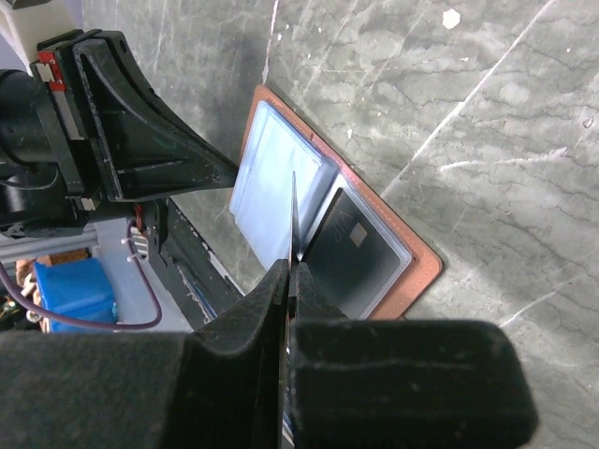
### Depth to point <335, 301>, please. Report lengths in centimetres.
Around 20.8 centimetres.

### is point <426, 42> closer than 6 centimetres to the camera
no

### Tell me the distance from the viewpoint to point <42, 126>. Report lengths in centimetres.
Roughly 21.8 centimetres.

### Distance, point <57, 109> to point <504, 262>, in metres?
That's roughly 0.239 metres.

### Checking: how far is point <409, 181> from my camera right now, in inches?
About 6.7 inches.

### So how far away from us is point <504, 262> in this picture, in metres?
0.142 metres or so.

